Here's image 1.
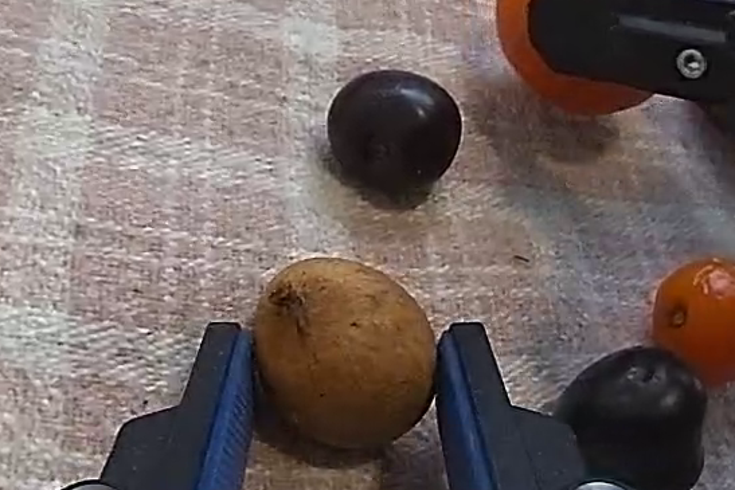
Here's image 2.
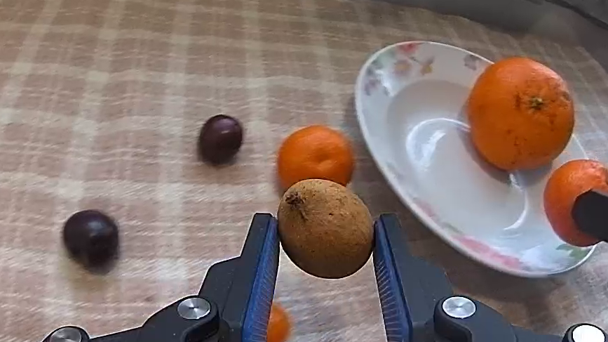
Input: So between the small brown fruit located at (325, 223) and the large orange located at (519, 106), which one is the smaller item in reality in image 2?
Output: the small brown fruit
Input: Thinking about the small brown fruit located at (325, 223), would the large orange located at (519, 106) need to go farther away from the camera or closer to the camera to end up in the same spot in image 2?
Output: closer
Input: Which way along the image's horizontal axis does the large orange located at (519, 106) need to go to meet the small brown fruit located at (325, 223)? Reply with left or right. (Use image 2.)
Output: left
